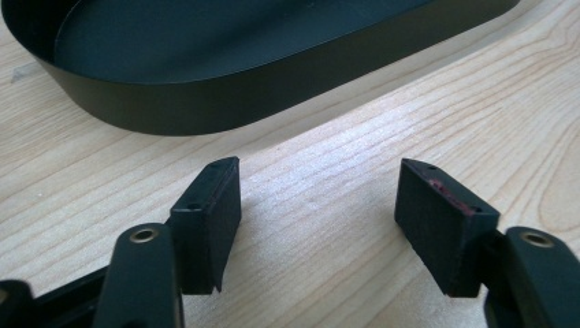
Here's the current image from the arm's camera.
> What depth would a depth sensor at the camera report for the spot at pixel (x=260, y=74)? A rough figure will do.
4 inches from the camera.
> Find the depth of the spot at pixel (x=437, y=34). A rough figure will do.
Maybe 6 inches.
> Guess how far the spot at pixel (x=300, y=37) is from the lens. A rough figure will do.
Roughly 6 inches.
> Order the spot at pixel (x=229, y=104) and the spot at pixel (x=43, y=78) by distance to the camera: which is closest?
The spot at pixel (x=229, y=104), by the look of it.
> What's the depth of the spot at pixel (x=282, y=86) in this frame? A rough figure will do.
Around 5 inches.
